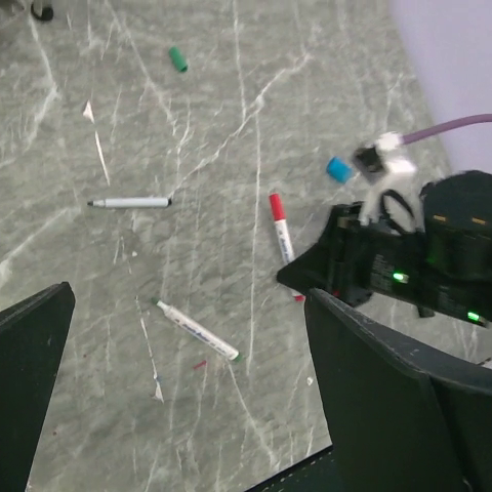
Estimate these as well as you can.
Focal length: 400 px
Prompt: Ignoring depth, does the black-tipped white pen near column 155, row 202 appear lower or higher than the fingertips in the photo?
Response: In the photo, the black-tipped white pen near column 155, row 202 appears higher than the fingertips.

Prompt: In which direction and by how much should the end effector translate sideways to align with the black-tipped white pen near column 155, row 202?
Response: It's 5.0 cm left.

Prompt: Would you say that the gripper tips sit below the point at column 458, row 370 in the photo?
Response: No.

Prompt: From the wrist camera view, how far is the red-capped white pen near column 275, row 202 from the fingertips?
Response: 36.2 cm from the fingertips.

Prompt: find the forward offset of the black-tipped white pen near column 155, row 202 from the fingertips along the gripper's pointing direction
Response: About 22.7 cm.

